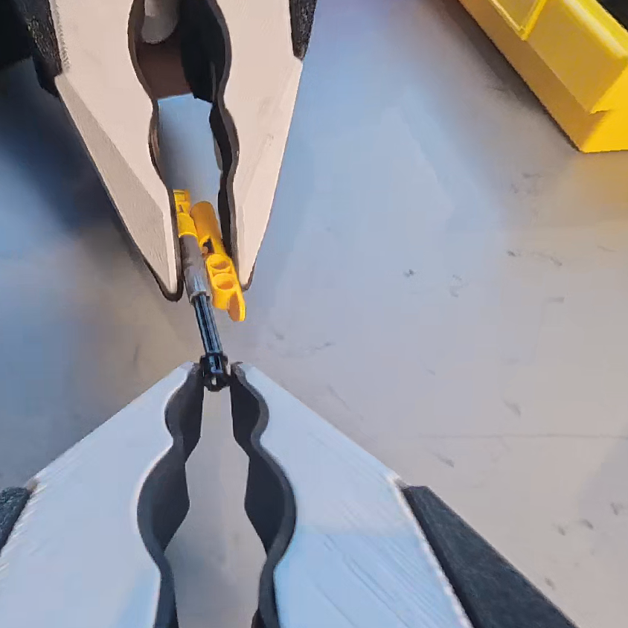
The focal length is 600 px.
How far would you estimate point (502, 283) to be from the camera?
10.57 inches

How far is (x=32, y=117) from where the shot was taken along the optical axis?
276 mm

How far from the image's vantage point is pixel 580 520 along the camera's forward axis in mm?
200

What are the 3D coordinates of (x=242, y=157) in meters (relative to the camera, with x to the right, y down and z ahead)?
(-0.022, -0.041, 0.178)

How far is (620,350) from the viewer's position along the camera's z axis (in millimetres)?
257

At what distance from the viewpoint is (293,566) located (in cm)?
7.6

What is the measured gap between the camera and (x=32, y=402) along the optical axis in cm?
18.3

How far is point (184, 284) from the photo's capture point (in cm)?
17.7

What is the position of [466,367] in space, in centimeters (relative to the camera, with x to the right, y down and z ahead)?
(5.5, 2.3, 23.5)

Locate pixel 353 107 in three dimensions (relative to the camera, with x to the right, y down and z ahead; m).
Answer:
(0.015, -0.097, 0.331)

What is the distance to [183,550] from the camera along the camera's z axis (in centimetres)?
16.3

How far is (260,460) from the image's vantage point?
0.100m
